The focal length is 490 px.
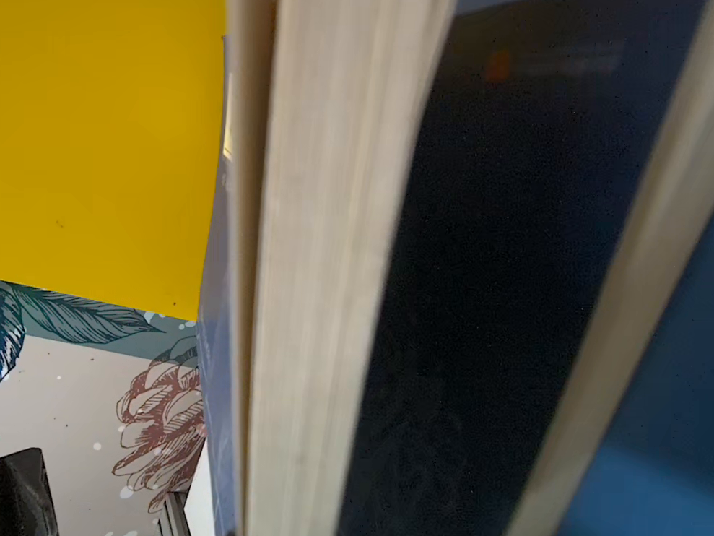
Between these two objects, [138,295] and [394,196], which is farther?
[138,295]

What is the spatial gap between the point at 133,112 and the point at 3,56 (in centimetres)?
5.1

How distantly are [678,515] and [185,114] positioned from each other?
205mm

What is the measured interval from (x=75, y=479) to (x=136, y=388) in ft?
0.462

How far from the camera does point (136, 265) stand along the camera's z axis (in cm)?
21.9

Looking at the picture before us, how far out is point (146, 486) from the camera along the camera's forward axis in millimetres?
654

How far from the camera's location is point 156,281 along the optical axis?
22.6 centimetres

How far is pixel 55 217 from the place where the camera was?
19.5 centimetres

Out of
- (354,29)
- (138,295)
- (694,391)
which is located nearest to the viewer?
(354,29)

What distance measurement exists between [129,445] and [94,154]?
549mm

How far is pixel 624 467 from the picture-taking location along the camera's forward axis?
0.091m

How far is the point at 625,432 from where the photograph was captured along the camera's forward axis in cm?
9.2

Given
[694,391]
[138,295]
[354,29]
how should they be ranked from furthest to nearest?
[138,295], [694,391], [354,29]

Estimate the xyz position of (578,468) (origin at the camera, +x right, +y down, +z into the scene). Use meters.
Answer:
(0.038, 0.033, 0.094)

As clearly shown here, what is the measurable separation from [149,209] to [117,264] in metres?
0.029

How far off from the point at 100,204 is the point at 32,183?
29mm

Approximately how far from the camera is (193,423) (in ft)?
2.193

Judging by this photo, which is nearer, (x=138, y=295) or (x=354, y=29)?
(x=354, y=29)

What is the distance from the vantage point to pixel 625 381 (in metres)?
0.092

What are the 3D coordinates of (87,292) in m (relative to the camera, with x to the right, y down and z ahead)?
(-0.127, 0.011, 0.211)

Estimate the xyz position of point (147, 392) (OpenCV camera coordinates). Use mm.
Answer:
(-285, 159, 623)

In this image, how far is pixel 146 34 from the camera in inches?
7.62
